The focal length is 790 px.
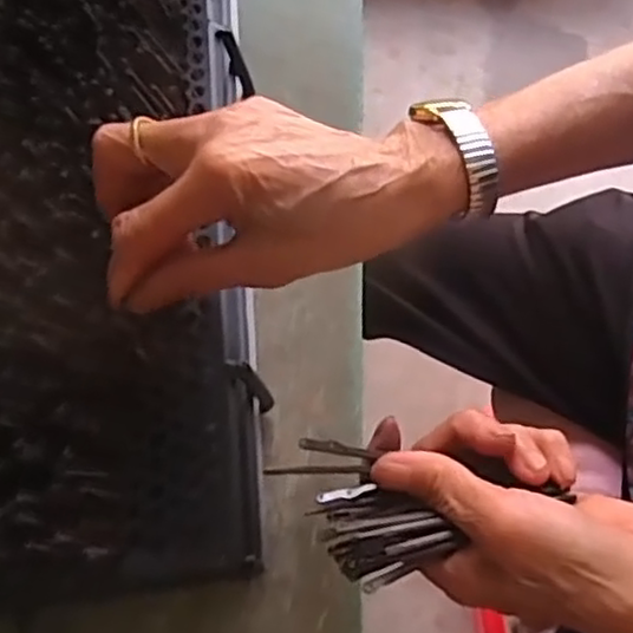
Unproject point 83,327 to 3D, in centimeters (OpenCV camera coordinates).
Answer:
(-10.4, 0.4, 38.8)

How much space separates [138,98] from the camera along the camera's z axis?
42.6 centimetres

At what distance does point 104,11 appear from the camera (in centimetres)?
44.5

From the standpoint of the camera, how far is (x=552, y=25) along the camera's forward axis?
1313 millimetres

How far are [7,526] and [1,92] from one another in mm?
220

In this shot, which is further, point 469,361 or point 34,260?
point 469,361

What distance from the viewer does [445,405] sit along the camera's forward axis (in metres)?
1.057

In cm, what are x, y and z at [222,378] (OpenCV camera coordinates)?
(-4.5, 3.0, 42.0)

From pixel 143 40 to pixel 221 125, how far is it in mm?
146

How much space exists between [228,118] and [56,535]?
0.189 m

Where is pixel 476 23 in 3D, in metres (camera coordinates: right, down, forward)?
(0.279, -0.514, 1.318)

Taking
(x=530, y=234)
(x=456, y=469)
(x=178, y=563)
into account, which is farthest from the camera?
(x=530, y=234)

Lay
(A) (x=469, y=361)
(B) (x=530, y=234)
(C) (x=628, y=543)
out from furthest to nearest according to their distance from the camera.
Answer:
(A) (x=469, y=361)
(B) (x=530, y=234)
(C) (x=628, y=543)

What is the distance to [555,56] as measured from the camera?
4.231 ft

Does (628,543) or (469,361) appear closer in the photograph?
(628,543)

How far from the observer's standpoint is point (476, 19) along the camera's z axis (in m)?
1.320

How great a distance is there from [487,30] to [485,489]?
1.161 m

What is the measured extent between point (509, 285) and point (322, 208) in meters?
0.293

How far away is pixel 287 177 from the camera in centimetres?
31.5

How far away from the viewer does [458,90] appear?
1263 millimetres

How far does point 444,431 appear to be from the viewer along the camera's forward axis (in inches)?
13.74

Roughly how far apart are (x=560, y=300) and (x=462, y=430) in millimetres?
249

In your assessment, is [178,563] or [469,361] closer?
[178,563]
